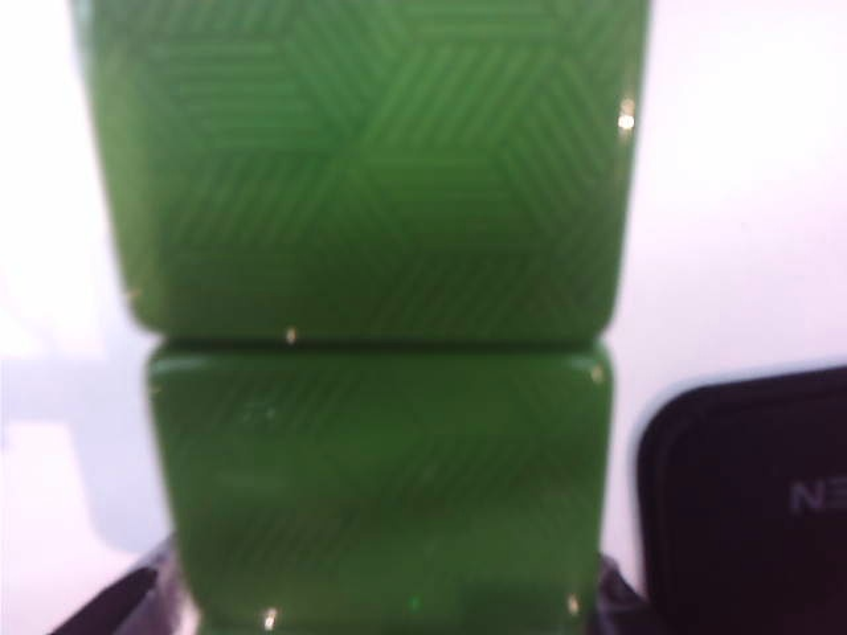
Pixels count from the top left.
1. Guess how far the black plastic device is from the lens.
10.6 cm
